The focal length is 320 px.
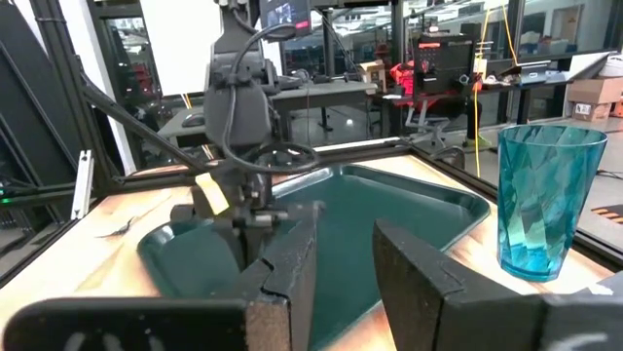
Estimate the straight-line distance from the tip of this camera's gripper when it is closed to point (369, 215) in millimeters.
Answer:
422

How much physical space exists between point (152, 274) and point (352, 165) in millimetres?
446

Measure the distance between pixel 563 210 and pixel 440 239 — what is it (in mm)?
159

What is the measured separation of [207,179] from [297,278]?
28.2cm

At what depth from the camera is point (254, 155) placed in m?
0.334

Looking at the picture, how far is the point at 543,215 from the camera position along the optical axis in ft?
1.032

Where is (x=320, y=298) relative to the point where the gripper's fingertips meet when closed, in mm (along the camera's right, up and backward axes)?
(-5, -118, -243)

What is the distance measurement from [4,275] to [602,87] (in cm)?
490.0

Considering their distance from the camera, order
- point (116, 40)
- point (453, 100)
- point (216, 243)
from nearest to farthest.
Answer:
point (216, 243)
point (453, 100)
point (116, 40)

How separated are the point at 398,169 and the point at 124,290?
56.5 centimetres

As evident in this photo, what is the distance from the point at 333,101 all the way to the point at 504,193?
876mm

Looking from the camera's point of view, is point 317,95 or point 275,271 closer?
point 275,271

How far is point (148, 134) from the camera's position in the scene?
746 millimetres

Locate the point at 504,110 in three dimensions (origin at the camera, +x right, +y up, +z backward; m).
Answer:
(2.155, 0.745, -3.588)

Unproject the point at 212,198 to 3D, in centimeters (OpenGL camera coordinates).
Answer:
(-10.2, -2.2, -31.5)

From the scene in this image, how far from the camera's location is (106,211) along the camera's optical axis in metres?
0.646

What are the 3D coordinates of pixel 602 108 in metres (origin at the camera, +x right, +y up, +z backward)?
(3.288, 0.773, -3.604)

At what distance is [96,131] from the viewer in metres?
0.690

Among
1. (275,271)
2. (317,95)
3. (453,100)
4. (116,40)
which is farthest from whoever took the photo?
(116,40)

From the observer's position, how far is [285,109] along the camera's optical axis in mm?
1127

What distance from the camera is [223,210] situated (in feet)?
1.049

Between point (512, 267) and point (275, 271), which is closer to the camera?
point (275, 271)

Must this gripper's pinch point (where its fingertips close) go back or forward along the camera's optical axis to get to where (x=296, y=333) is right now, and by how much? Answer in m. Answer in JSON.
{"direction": "back", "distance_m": 0.045}

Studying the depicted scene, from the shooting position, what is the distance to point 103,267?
0.451m

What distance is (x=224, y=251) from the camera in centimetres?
45.6

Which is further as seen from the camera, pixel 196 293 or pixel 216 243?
pixel 216 243

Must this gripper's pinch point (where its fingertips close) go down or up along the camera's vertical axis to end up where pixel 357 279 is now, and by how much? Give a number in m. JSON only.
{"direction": "down", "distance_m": 0.104}
